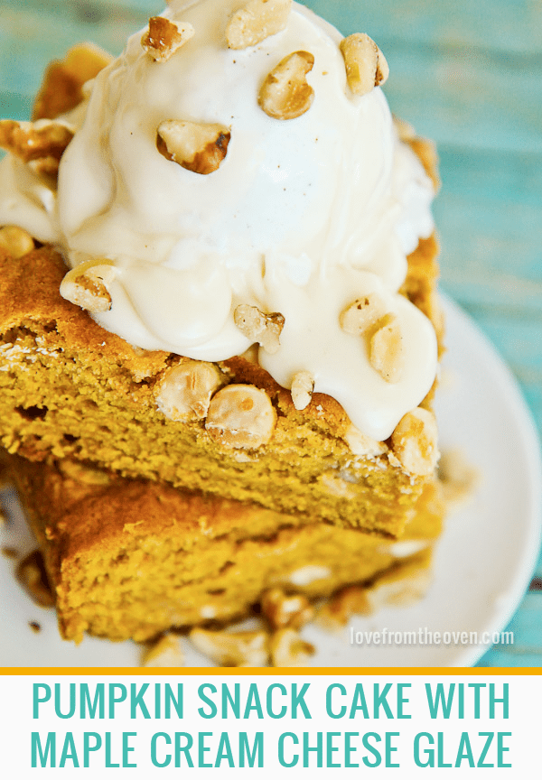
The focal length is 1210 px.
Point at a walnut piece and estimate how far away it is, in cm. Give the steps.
Position in the image: (69, 80)
Edges: (33, 119), (98, 46)
Size in the image = √((98 - 33)² + (119 - 46)²) = 98 px
Real size ≈ 1.7 cm
Depth = focal length × real size / size in the image = 1210 × 1.7 / 98 = 21.0 cm
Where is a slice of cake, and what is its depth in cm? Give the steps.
Position in the image: (191, 551)
Edges: (40, 543), (426, 561)
Size in the image = √((426 - 40)² + (561 - 543)²) = 386 px
Real size ≈ 6.3 cm
Depth = focal length × real size / size in the image = 1210 × 6.3 / 386 = 19.7 cm
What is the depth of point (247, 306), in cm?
17.3
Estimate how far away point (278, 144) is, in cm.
16.9
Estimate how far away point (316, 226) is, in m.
0.176
